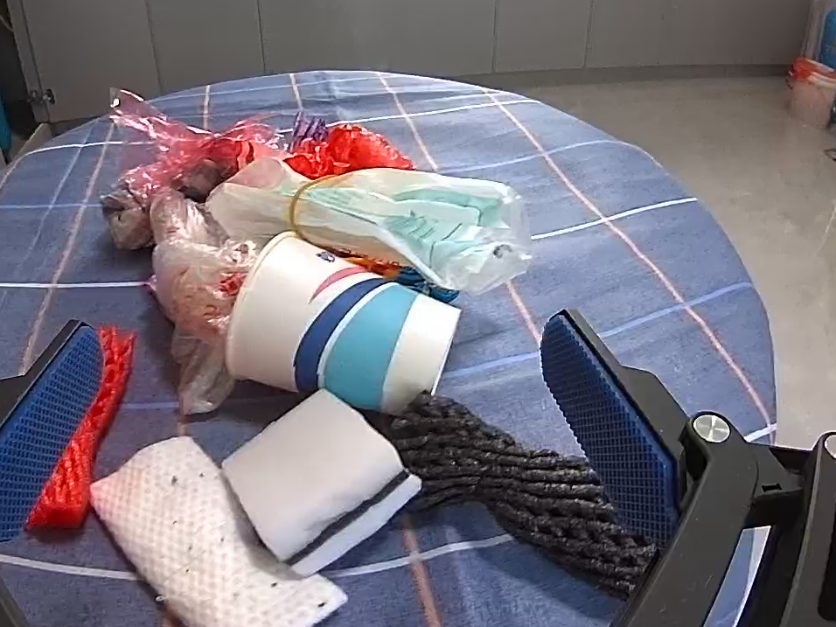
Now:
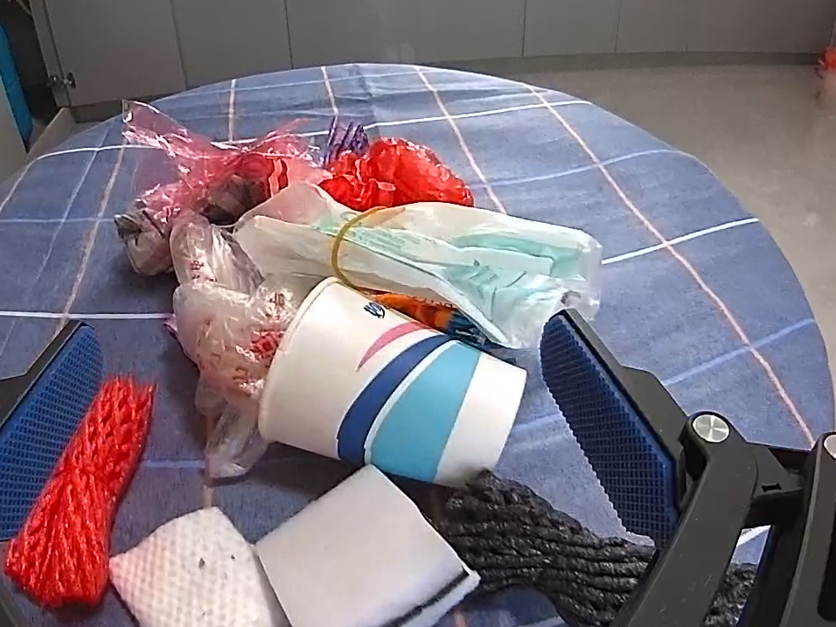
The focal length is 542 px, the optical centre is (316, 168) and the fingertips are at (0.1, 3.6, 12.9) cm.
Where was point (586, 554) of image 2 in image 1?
[519, 462]
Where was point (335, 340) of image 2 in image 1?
[291, 279]
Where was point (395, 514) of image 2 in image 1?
[343, 423]
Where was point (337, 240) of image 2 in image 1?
[294, 199]
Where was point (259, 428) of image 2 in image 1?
[226, 364]
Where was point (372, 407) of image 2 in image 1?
[322, 334]
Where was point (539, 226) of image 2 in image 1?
[467, 181]
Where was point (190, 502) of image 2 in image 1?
[165, 434]
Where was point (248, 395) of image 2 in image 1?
[216, 330]
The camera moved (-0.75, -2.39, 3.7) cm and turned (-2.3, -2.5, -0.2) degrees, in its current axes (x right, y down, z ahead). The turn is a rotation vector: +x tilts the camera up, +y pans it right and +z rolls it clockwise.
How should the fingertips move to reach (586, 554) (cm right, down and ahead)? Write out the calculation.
Match in image 1: (519, 462)
Lens distortion: too large to triangulate
Depth by eye ≈ 11.8 cm
Right of the camera ≈ 8.2 cm
Down from the camera ≈ 11.8 cm
Offset = (right, down, depth) − fingertips = (8.2, 11.8, 11.8) − (0.1, 3.6, 12.9) = (8.1, 8.2, -1.1) cm
If I closed now, would that point be between the fingertips? no
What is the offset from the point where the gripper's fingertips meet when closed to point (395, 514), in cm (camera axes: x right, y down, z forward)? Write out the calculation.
Match in image 1: (343, 423)
Lens distortion: too large to triangulate
Depth by eye ≈ 14.0 cm
Right of the camera ≈ 2.4 cm
Down from the camera ≈ 10.6 cm
Offset = (right, down, depth) − fingertips = (2.4, 10.6, 14.0) − (0.1, 3.6, 12.9) = (2.3, 7.0, 1.1) cm
If I closed now, would that point be between the fingertips? no
